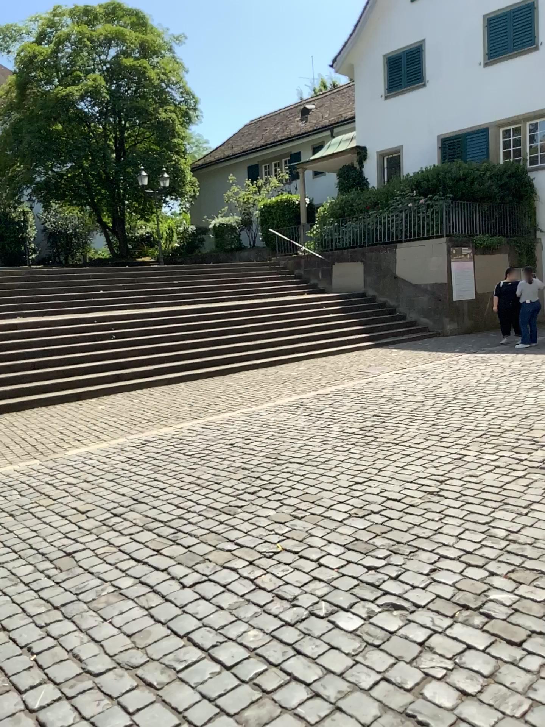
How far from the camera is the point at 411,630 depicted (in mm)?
2578

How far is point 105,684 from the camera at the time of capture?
94.3 inches

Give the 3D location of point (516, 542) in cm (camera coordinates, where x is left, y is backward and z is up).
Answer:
(-135, -335, -101)

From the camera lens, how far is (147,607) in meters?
2.94

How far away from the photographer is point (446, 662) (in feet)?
7.71

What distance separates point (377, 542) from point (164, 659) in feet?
4.85

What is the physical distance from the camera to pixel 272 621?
273cm

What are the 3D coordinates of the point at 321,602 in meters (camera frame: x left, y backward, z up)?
(-0.23, -2.87, -1.15)

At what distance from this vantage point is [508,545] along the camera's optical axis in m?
3.32

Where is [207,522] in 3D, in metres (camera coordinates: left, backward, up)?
(0.45, -4.07, -1.09)

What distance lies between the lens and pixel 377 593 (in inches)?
115

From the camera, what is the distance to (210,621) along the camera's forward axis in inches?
109

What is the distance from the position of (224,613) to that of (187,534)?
1108mm

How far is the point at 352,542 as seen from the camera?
3547 mm
